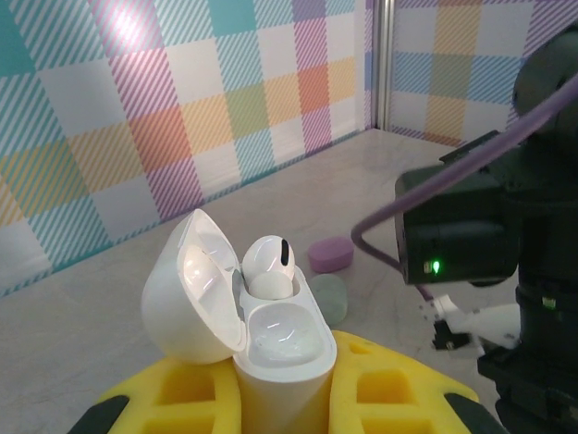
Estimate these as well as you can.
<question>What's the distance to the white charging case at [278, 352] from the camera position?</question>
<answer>around 7.2 cm</answer>
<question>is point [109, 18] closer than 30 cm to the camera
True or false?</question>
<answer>false</answer>
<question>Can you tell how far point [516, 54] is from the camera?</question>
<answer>around 67.1 cm</answer>
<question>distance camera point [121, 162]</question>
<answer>around 55.2 cm</answer>
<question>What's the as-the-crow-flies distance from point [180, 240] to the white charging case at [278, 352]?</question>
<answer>around 3.0 cm</answer>
